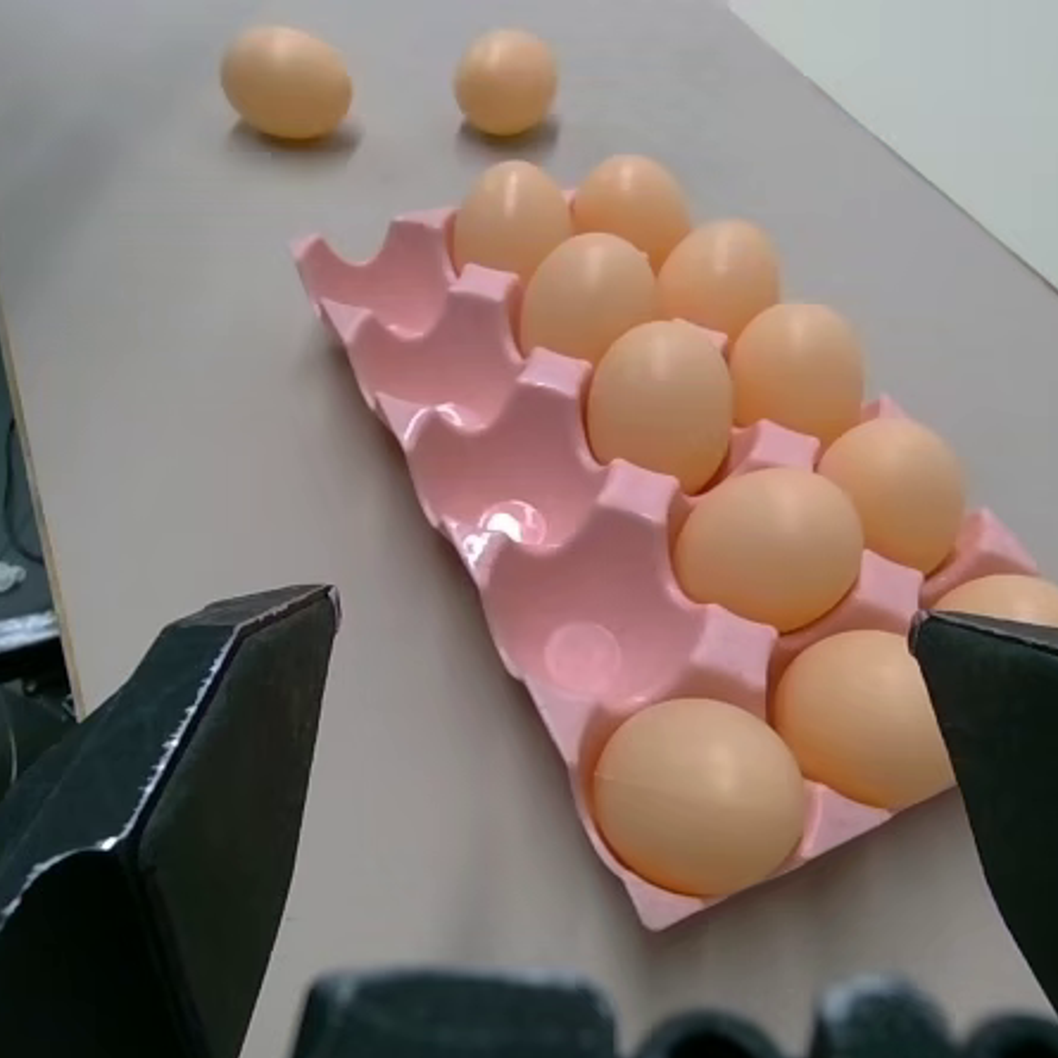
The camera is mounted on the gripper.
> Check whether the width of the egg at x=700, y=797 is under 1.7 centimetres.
no
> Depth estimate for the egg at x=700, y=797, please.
0.176 metres
